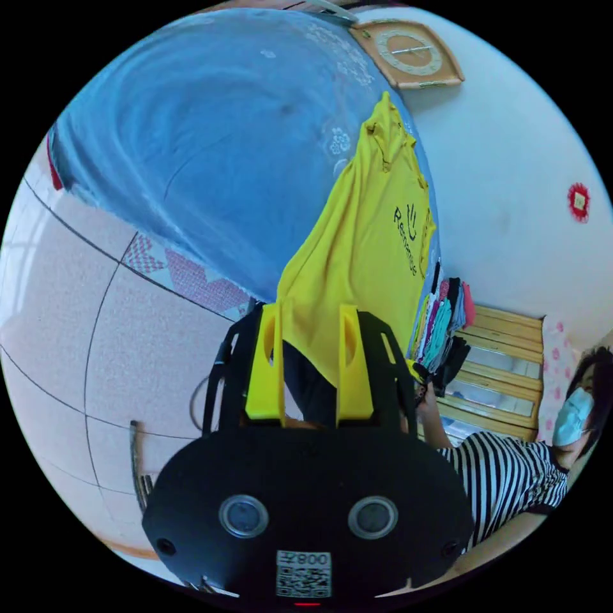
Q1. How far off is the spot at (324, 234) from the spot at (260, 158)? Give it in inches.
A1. Roughly 5.5 inches.

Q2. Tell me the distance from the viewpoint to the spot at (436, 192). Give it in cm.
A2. Somewhere near 106.3 centimeters.

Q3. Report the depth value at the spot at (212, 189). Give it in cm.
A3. Depth: 14.7 centimeters.

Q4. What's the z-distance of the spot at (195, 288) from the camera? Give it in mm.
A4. Depth: 798 millimeters.

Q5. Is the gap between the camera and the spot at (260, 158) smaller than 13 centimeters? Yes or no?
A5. No

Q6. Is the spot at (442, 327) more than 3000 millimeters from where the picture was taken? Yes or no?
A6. No

